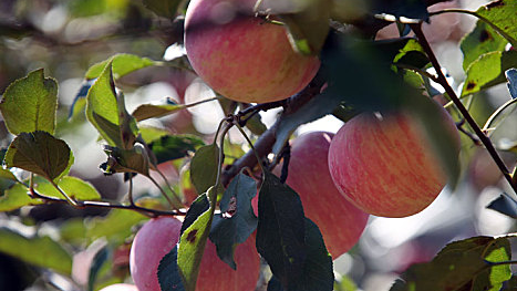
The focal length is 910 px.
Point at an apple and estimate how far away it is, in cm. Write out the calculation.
Position in the image: (386, 164)
Edge pixels: (329, 147), (445, 180)
Span in the image = √((445 - 329)² + (180 - 147)²) = 121 px
Actual span ≈ 7.2 cm
Distance from the camera = focal length · actual span / span in the image = 910 · 7.2 / 121 = 54.1 cm
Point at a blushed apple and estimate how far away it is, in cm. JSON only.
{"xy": [210, 280], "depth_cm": 59.0}
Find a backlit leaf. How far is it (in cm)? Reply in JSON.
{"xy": [447, 280], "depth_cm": 48.9}
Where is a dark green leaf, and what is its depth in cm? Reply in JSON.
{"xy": [186, 257], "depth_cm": 51.1}
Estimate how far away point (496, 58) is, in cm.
58.2
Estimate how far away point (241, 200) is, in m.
0.517
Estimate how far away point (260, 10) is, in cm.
50.5
